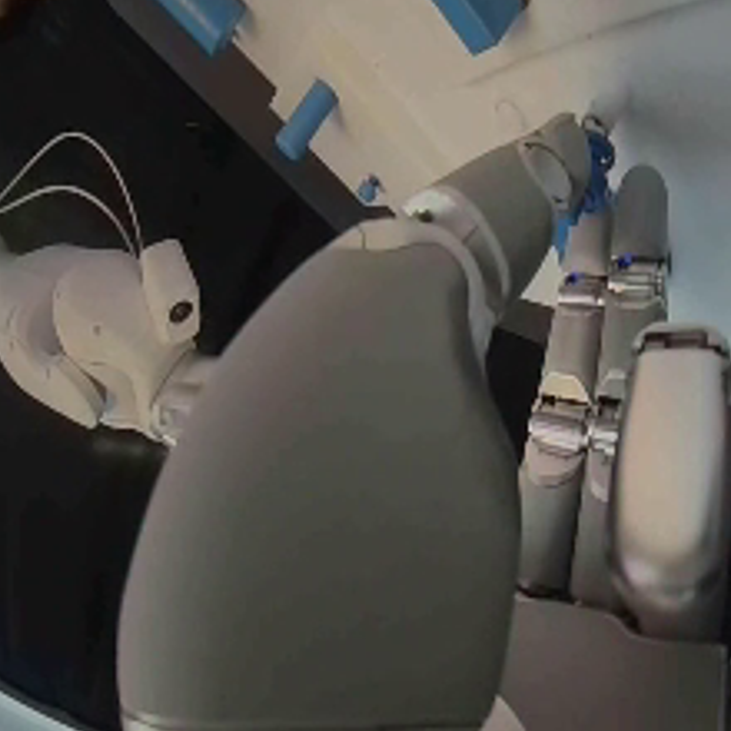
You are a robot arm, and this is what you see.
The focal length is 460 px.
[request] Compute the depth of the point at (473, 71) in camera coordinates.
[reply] Roughly 15 cm.
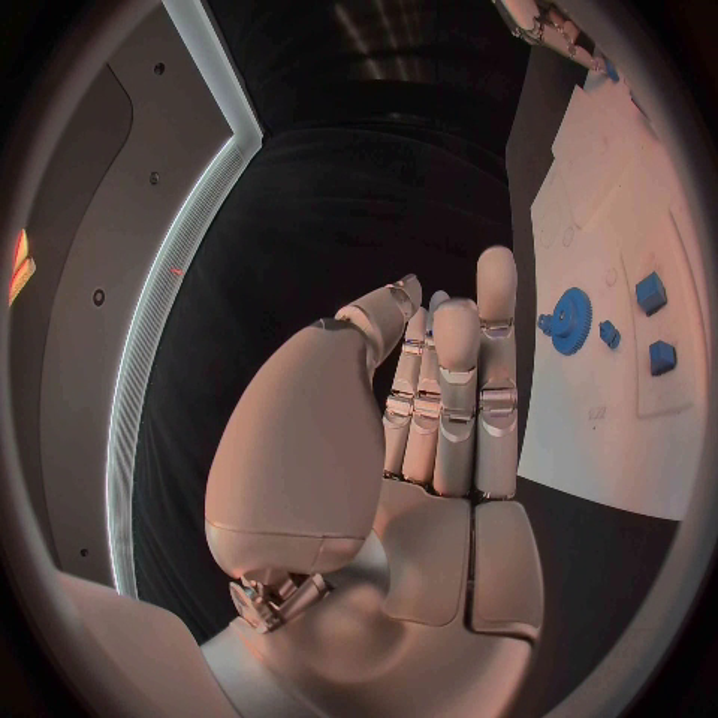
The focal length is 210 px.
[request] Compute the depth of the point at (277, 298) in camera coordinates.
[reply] Roughly 82 cm.
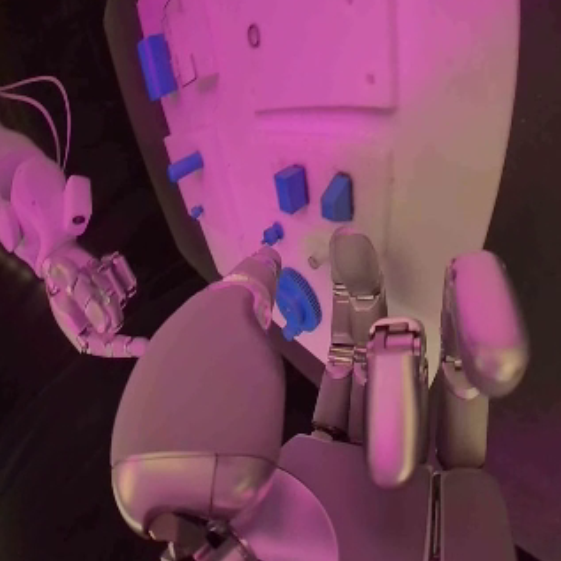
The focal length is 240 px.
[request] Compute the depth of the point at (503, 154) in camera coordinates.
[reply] Roughly 6 cm.
